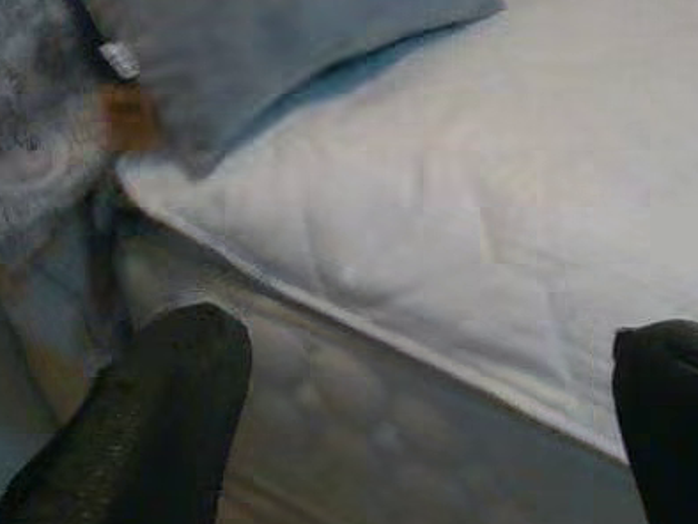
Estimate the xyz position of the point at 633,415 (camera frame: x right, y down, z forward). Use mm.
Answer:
(37, 20, 93)

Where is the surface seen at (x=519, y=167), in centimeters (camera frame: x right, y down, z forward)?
(12.1, -6.7, 51.3)

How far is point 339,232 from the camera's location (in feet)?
1.682

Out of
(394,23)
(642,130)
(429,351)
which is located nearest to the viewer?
(429,351)

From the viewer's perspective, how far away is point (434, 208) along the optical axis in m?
0.501

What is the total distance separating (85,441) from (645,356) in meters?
0.066

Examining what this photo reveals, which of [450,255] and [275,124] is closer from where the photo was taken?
[450,255]

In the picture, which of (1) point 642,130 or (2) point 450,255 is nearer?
(2) point 450,255

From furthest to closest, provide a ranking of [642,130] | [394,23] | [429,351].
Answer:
[394,23]
[642,130]
[429,351]

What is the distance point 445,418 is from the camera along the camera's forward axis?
491 millimetres

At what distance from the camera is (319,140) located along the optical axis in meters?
0.568

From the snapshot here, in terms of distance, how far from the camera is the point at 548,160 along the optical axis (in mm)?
518

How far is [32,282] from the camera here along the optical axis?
1.932 feet

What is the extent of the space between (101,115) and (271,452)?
310 mm

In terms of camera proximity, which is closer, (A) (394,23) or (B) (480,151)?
(B) (480,151)

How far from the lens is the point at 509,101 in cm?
59.6

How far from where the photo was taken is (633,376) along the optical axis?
93 millimetres

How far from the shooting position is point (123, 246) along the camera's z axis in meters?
0.613

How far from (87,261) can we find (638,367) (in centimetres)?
59.3

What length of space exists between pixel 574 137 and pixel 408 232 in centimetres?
15.6

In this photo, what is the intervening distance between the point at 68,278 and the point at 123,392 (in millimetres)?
585

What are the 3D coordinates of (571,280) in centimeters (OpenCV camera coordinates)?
(13.7, 1.2, 44.4)

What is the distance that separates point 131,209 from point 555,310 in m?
0.339
